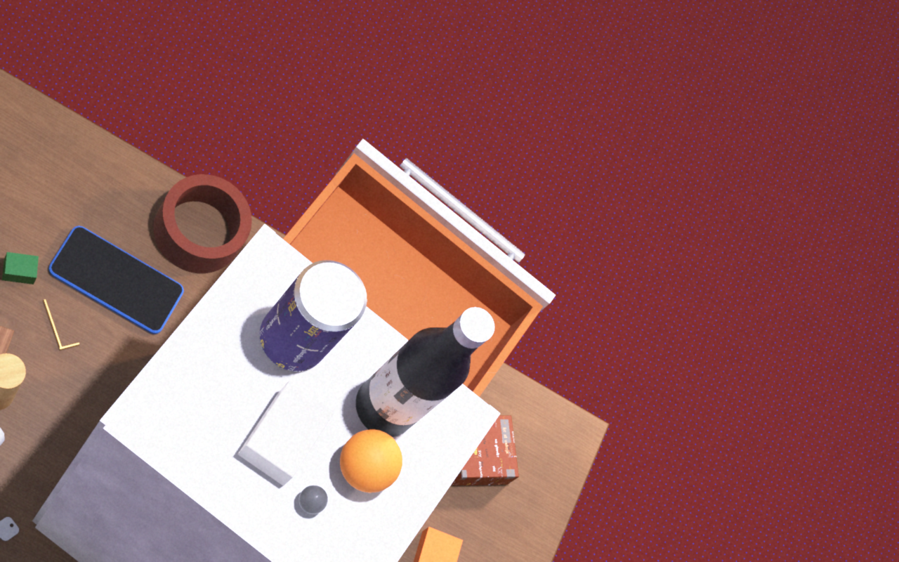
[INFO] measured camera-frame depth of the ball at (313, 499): 1.64 meters
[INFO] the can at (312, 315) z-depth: 1.60 meters
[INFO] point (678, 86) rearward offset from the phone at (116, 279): 1.52 meters
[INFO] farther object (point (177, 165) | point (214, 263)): Point (177, 165)
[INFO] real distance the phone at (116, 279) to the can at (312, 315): 0.53 meters
